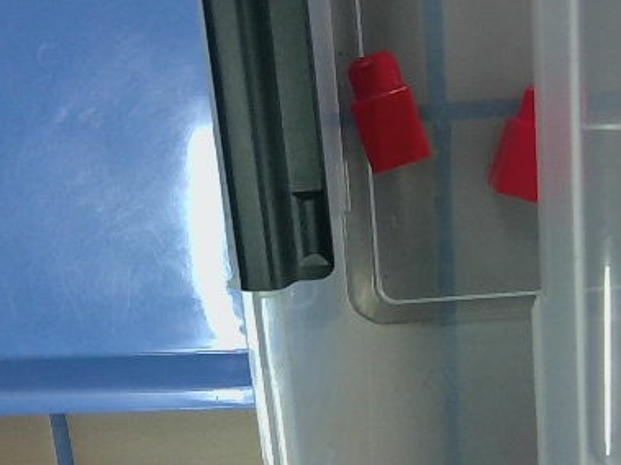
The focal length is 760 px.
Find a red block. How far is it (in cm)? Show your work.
Position in the image: (385, 112)
Endpoints: (366, 56), (403, 164)
Apparent size = sqrt((403 - 366)^2 + (164 - 56)^2) = 114 px
Actual size ≈ 5.7 cm
Distance from the camera = focal length * actual size / apparent size = 760 * 5.7 / 114 = 38.0 cm
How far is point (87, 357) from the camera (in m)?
0.450
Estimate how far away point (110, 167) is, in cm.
42.2
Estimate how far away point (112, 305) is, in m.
0.442
